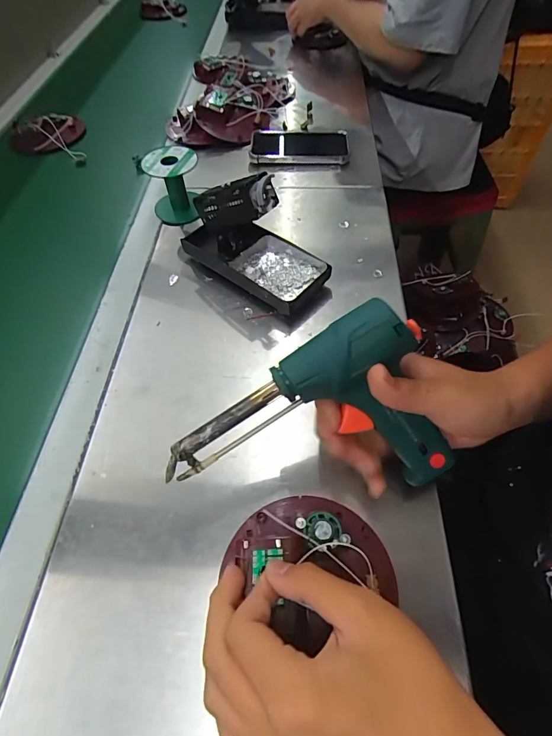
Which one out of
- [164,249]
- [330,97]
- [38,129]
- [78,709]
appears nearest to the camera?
[78,709]

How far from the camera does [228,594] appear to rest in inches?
9.59

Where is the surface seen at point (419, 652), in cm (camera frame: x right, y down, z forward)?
(7.1, 14.1, 19.5)

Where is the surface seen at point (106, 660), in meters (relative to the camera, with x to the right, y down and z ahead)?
(-0.111, 0.192, 0.258)

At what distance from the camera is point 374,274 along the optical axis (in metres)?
0.454

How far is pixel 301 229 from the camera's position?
50.6 centimetres

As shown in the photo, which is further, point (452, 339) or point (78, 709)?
point (452, 339)

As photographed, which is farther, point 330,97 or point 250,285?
point 330,97

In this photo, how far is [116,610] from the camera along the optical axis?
0.909 feet

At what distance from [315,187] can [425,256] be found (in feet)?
3.849

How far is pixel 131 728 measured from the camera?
24.1 centimetres

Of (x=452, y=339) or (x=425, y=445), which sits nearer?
(x=425, y=445)

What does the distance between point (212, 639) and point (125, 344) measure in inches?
11.37

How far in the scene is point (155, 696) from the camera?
0.816 feet

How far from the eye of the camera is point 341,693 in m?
0.178

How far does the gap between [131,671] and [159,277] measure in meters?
0.374

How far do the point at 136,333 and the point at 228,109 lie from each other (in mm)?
438

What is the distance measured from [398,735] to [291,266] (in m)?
0.393

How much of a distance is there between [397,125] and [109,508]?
908 mm

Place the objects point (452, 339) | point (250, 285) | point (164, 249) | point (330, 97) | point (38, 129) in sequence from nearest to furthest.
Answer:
point (250, 285) < point (164, 249) < point (38, 129) < point (452, 339) < point (330, 97)

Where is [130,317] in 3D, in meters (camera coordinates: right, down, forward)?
(-0.161, -0.055, 0.434)

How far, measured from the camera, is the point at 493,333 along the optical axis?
797mm

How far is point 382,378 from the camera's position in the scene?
9.29 inches
